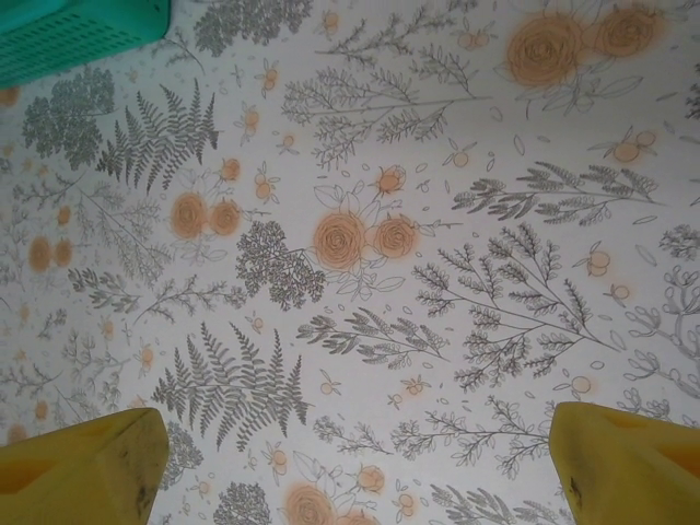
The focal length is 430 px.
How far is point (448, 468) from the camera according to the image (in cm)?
26.0

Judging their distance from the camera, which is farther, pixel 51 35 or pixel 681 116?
pixel 51 35

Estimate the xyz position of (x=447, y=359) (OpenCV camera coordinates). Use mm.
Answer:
(59, 60, 264)

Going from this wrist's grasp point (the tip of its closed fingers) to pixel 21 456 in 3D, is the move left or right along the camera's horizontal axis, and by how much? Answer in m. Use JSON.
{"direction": "left", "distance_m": 0.056}

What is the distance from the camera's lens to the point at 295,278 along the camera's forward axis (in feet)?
1.031

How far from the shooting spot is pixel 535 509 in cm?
23.9

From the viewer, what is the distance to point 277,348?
318 millimetres

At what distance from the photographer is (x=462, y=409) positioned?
0.259 meters

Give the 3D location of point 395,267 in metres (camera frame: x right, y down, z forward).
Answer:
(0.028, 0.003, 0.282)

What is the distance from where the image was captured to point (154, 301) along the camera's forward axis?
0.375 metres

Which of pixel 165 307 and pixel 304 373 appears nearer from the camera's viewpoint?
pixel 304 373

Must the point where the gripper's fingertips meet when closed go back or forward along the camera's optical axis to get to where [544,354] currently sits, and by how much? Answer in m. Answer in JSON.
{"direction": "forward", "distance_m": 0.148}

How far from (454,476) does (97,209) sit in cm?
39.5

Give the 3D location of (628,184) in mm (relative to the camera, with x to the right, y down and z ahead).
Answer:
(149, -42, 229)

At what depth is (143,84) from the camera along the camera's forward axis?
397 mm

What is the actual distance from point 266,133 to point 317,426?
22.2 centimetres

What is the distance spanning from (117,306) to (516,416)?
1.155ft

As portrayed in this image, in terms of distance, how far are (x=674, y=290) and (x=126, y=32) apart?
0.440 meters

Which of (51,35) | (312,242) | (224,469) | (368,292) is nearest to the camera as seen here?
(368,292)

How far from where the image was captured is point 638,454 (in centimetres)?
6.7

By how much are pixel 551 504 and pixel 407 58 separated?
28.8 centimetres

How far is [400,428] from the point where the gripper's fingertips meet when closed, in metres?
0.197

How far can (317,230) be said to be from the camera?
309mm

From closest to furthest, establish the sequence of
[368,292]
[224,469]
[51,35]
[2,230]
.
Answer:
[368,292] < [224,469] < [51,35] < [2,230]

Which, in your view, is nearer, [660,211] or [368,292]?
[660,211]

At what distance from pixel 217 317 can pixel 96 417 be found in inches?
6.98

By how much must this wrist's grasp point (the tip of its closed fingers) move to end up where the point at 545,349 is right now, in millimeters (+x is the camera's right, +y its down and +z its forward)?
(108, 14, 148)
